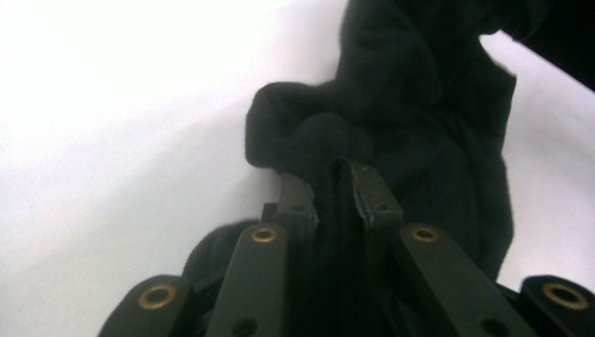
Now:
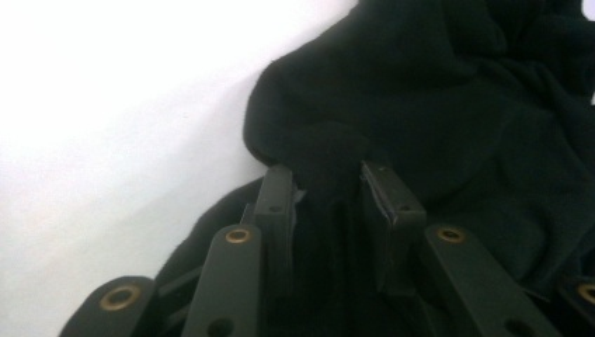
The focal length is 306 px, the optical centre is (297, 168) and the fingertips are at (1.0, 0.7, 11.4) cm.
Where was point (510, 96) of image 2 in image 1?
[435, 139]
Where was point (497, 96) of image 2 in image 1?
[423, 140]
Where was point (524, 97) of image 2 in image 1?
[444, 141]
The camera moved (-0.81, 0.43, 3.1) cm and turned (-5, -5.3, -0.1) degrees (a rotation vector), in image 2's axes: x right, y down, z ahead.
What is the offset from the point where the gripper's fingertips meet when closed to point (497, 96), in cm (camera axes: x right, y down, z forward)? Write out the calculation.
Same point in image 1: (423, 140)
Lens distortion: small
Corrected for the turn = (423, 140) rotated by (5, 5.3, 0.1) degrees = (459, 111)
Shift in x = 459 - 497 = -38 px
Pixels from centre = 459 - 297 = 162 px
Depth = (focal length × move right - pixels from centre × move ahead) / shift = (306 × (-0.81) - 162 × 3.1) / (-38) = (-247.86 - 502.2) / (-38) = -750.06 / (-38) = 19.7 cm
Right of the camera = (x - centre x) × depth / focal length = (497 - 297) × 19.7 / 306 = 12.9 cm
Down from the camera = (y - centre y) × depth / focal length = (96 - 168) × 19.7 / 306 = -4.6 cm
From the fingertips = (right, down, depth) - fingertips = (12.9, -4.6, 19.7) - (1.0, 0.7, 11.4) = (11.9, -5.3, 8.3) cm
Would closing now pinch that exact spot? no
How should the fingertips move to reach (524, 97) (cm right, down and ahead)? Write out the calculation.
Same point in image 1: (444, 141)
Lens distortion: small
Corrected for the turn = (444, 141) rotated by (5, 5.3, 0.1) degrees = (483, 112)
Shift in x = 483 - 524 = -41 px
Pixels from centre = 483 - 297 = 186 px
Depth = (focal length × move right - pixels from centre × move ahead) / shift = (306 × (-0.81) - 186 × 3.1) / (-41) = (-247.86 - 576.6) / (-41) = -824.46 / (-41) = 20.1 cm
Right of the camera ≈ 15.1 cm
Down from the camera ≈ -4.7 cm
From the fingertips = (right, down, depth) - fingertips = (15.1, -4.7, 20.1) - (1.0, 0.7, 11.4) = (14.1, -5.4, 8.7) cm
Would closing now pinch that exact spot? no
